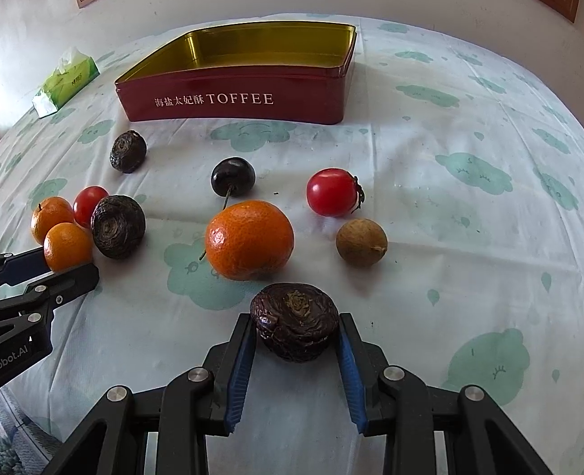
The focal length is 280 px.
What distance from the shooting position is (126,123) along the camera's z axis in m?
0.252

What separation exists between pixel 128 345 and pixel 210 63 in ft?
1.179

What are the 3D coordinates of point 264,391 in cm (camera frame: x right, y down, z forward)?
(-1.3, 6.9, 11.0)

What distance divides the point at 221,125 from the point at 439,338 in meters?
0.226

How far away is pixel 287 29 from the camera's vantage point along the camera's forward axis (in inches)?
11.10

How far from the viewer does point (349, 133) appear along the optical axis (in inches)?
8.10

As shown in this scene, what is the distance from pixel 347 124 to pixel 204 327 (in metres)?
0.186

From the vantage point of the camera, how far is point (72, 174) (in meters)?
0.215

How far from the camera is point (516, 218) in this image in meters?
0.156

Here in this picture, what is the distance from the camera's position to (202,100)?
0.709 ft

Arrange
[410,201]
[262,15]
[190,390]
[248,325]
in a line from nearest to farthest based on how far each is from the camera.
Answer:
[190,390] → [248,325] → [410,201] → [262,15]

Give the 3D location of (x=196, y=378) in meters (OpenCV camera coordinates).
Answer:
(-0.028, 0.041, 0.070)

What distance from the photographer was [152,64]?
0.260m

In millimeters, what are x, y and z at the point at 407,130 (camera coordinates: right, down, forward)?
(97, -92, 208)

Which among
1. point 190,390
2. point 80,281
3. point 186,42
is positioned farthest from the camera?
point 186,42

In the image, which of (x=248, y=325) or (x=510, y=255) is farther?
(x=510, y=255)

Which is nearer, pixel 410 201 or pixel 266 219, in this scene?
pixel 266 219

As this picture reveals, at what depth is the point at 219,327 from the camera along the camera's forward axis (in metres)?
0.129

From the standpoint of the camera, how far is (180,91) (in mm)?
210

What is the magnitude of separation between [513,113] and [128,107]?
0.456 metres

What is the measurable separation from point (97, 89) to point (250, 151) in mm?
403

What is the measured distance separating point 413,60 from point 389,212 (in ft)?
1.004

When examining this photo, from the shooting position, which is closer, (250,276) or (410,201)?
(250,276)
